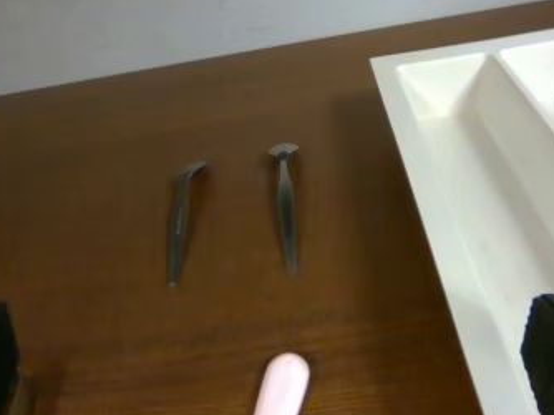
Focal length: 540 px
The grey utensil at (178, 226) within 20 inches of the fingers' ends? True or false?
true

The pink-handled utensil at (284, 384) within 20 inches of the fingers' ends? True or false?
true

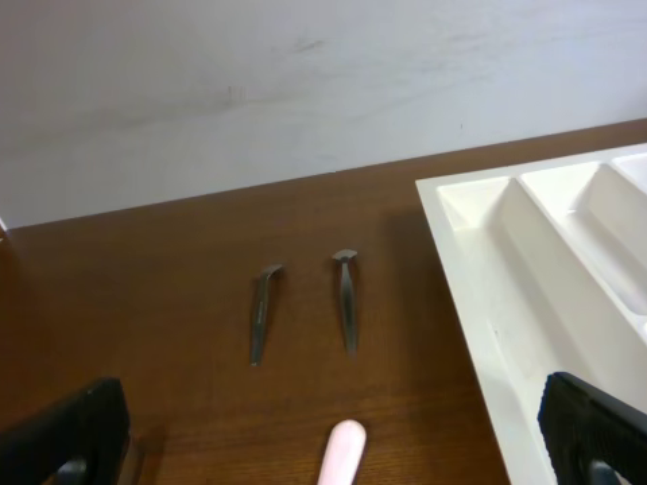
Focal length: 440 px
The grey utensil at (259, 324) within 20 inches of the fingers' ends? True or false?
true

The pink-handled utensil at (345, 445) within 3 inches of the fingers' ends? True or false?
false

